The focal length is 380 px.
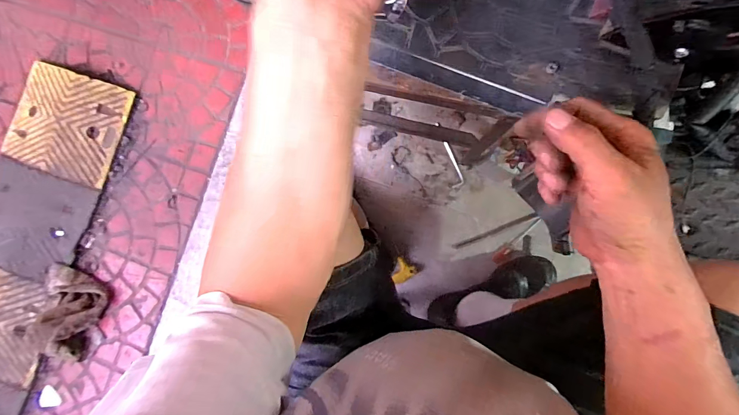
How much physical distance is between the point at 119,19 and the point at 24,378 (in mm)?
902

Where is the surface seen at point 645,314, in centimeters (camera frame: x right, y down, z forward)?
(19.9, 7.7, 27.2)

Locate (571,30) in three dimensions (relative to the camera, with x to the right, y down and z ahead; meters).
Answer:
(0.205, -0.180, 0.382)

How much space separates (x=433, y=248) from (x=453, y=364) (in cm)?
45.9

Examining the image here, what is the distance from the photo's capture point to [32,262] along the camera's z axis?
91.0cm

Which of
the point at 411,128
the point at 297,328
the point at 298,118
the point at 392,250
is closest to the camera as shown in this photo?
the point at 298,118

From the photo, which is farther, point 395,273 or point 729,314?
point 395,273

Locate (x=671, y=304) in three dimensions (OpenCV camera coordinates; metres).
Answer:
(0.209, 0.067, 0.261)

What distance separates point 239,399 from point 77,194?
36.51 inches

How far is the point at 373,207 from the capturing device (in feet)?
2.65

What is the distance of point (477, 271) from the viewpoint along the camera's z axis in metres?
0.85

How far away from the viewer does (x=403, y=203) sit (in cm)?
83.9

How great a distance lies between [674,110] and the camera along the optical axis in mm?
793

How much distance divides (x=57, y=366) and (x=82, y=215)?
1.170 feet

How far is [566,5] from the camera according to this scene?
39.4cm

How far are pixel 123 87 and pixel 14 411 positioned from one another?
0.82m

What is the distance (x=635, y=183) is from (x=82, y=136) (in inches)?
42.61

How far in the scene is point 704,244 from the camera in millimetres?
790

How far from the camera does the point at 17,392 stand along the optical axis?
901mm

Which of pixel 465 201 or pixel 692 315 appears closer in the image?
pixel 692 315

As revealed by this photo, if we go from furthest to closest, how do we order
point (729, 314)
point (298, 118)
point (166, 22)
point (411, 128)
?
point (166, 22) > point (411, 128) > point (729, 314) > point (298, 118)

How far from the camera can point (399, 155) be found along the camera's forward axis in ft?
2.80

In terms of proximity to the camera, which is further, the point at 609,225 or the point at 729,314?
the point at 729,314
